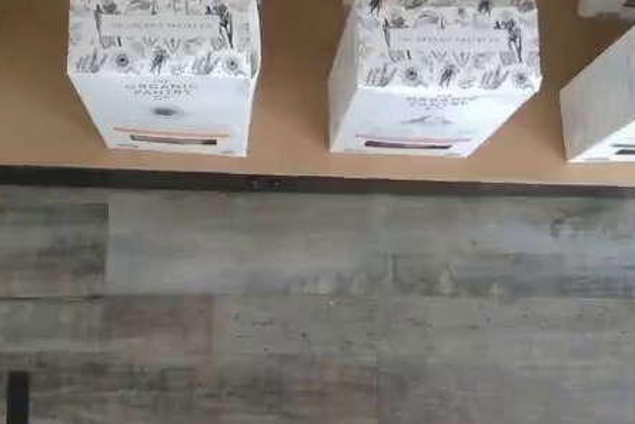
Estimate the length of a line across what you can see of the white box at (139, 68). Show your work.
Actual size ≈ 12.1 cm
Edge pixels: (69, 64), (257, 75)
Size in the image = sqrt((257 - 69)^2 + (75 - 64)^2) = 188 px
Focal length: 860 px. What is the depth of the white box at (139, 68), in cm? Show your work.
Distance = focal length * actual size / size in the image = 860 * 12.1 / 188 = 55.4 cm
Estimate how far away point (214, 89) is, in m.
0.58
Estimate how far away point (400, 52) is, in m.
0.56
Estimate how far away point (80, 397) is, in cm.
75.6
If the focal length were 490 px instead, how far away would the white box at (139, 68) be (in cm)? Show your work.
Distance = focal length * actual size / size in the image = 490 * 12.1 / 188 = 31.5 cm
